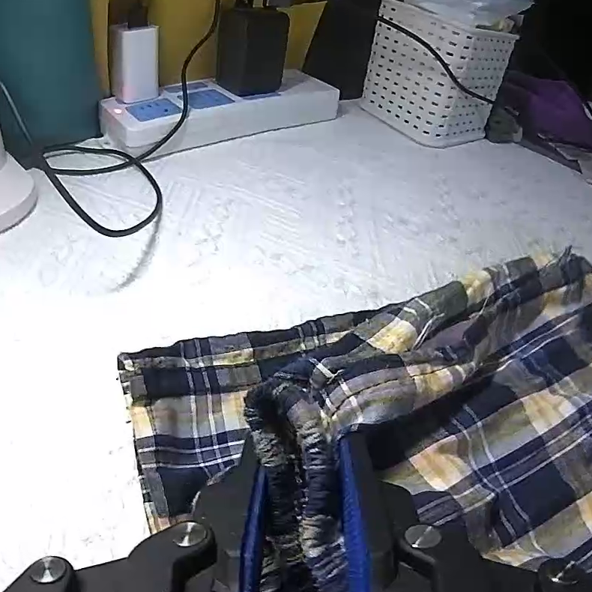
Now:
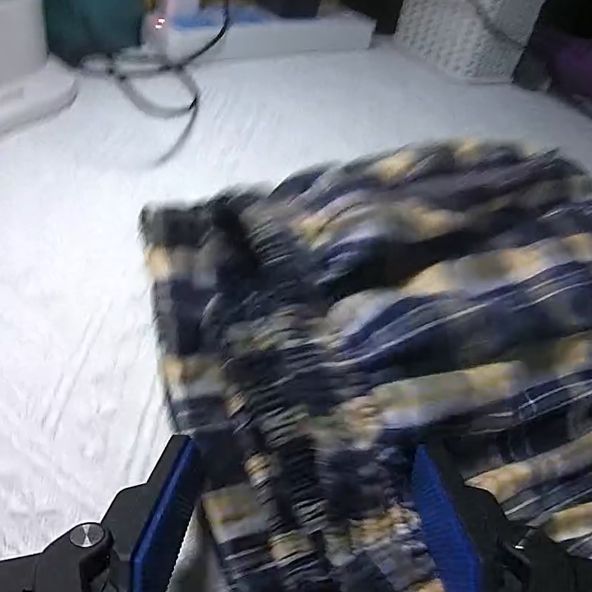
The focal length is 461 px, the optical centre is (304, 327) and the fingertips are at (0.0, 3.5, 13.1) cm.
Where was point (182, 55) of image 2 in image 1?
[142, 147]
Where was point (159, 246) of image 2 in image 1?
[139, 398]
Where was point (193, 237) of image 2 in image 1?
[174, 389]
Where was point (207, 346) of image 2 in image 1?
[194, 508]
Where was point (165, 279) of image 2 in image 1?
[148, 434]
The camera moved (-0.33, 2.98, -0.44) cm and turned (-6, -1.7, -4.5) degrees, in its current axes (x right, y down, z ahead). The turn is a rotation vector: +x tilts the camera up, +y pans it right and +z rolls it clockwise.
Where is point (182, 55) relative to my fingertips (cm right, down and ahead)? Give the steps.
Match in image 1: (142, 147)
Lens distortion: too large to triangulate
Depth ~ 25.7 cm
Right of the camera ~ -8.0 cm
Down from the camera ~ -17.9 cm
Offset = (right, down, depth) - fingertips = (-8.0, -17.9, 25.7) - (0.0, 3.5, 13.1) = (-8.0, -21.4, 12.6) cm
Between the fingers? no
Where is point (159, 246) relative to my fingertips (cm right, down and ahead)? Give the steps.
Match in image 1: (139, 398)
Lens distortion: small
With the camera's turn undone = (139, 398) rotated by (6, 1.7, 4.5) degrees = (153, 336)
Shift in y = 336 - 246 = 90 px
Pixels from centre = 336 - 327 = 9 px
Depth = (focal length * move down - pixels from centre * move ahead) / shift = (461 * 2.98 - 9 * (-0.44)) / 90 = (1373.78 - (-3.96)) / 90 = 1377.74 / 90 = 15.3 cm
Right of the camera ~ -5.0 cm
Down from the camera ~ -2.8 cm
Offset = (right, down, depth) - fingertips = (-5.0, -2.8, 15.3) - (0.0, 3.5, 13.1) = (-5.0, -6.3, 2.2) cm
Between the fingers? no
